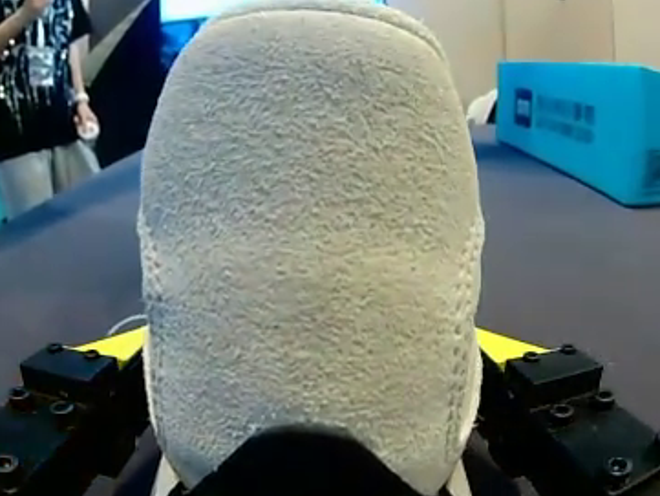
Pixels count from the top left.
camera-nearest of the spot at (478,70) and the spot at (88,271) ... the spot at (88,271)
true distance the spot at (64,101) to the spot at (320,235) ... 129.8 cm
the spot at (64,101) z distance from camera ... 94.6 cm
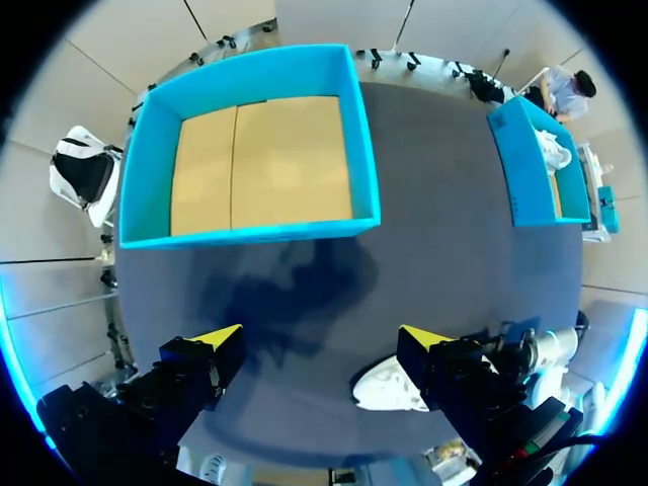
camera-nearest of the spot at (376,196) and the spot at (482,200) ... the spot at (376,196)
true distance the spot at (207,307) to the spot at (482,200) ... 61.1 cm
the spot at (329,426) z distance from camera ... 35.9 cm
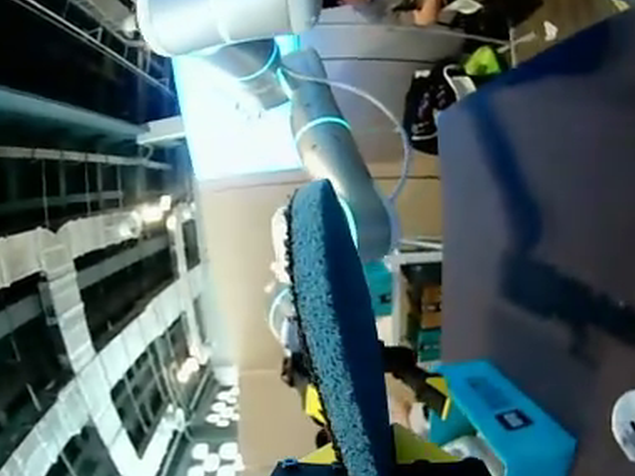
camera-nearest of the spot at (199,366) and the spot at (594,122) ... the spot at (594,122)
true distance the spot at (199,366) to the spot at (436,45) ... 687.9 cm
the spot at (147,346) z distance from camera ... 542.1 cm
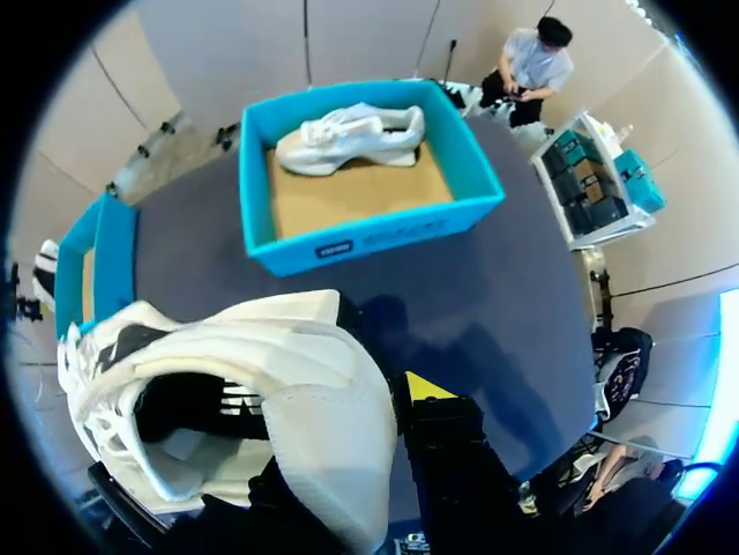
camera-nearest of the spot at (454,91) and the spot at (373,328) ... the spot at (373,328)
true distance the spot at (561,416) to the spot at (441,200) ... 60.6 cm
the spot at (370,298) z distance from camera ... 41.3 cm
